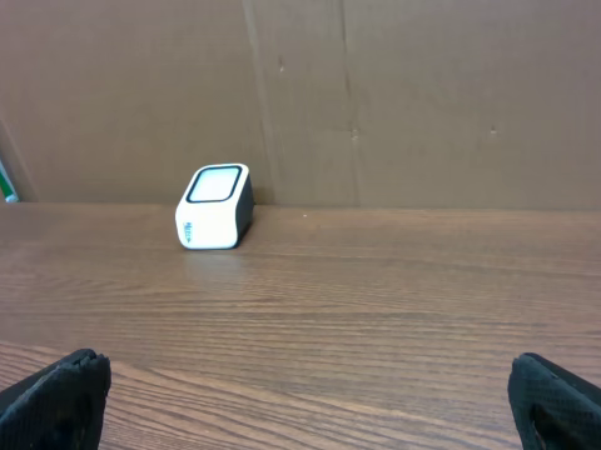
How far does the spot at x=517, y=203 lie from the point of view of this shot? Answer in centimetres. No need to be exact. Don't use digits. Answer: fifty-six centimetres
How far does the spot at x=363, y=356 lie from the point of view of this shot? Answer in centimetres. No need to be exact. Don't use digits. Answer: thirty-five centimetres
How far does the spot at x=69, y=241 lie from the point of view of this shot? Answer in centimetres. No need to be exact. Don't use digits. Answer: sixty-nine centimetres
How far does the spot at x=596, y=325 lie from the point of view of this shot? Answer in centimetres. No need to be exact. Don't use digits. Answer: thirty-four centimetres
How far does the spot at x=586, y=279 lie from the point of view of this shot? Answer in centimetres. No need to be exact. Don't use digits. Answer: forty centimetres
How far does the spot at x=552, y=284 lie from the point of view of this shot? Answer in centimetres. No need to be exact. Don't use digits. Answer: forty centimetres
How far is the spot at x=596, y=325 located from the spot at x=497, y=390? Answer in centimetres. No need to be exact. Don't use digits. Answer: twelve centimetres
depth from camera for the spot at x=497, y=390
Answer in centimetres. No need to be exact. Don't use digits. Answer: thirty centimetres
